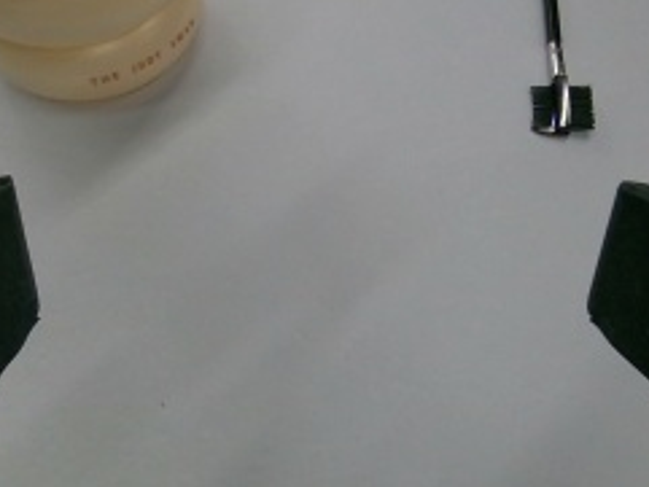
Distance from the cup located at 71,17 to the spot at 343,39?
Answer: 0.125 meters
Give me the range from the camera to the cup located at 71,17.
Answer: 0.205 meters
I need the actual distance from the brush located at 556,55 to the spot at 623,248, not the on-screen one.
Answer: 0.221 meters
